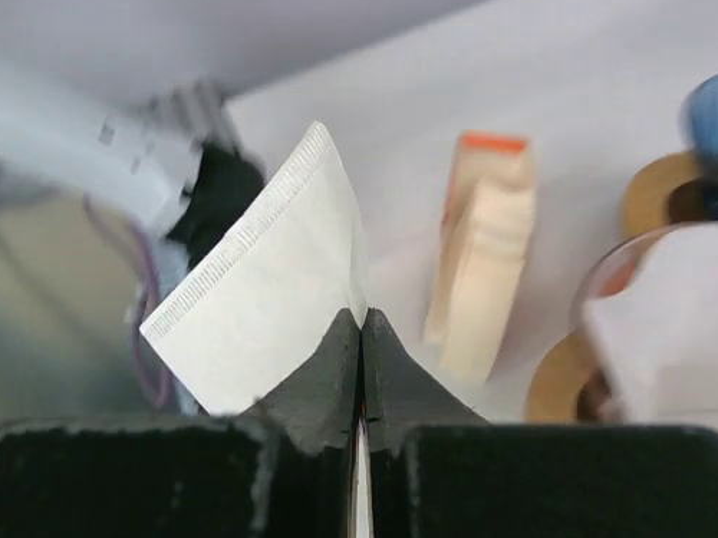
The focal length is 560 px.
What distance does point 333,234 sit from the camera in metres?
0.159

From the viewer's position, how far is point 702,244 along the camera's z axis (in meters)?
0.233

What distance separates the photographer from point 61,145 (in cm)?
36.5

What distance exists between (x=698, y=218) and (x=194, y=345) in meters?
0.323

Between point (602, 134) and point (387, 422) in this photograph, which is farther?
point (602, 134)

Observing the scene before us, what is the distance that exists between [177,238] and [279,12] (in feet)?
1.255

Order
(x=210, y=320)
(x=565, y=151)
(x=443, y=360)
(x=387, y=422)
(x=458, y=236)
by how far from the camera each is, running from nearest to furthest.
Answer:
(x=387, y=422)
(x=210, y=320)
(x=458, y=236)
(x=443, y=360)
(x=565, y=151)

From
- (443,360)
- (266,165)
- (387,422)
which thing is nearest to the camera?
(387,422)

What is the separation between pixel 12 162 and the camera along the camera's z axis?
369mm

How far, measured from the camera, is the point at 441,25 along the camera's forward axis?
716mm

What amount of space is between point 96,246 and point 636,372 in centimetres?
53.3

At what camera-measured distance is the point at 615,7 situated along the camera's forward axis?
2.275ft

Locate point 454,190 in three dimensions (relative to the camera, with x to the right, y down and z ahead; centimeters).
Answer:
(7.6, -6.3, 44.3)

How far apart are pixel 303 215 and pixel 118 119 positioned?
29.3 centimetres

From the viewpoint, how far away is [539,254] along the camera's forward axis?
0.517 meters

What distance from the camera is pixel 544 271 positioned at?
0.508 metres

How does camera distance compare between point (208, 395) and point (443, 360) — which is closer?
point (208, 395)

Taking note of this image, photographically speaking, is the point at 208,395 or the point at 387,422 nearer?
the point at 387,422

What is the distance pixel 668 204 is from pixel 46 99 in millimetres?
413

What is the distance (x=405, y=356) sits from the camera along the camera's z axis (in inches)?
4.22

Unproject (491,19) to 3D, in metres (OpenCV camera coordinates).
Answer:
(0.171, -0.321, 0.710)

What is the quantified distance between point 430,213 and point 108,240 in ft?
1.110

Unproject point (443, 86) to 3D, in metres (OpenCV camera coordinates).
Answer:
(0.098, -0.214, 0.653)
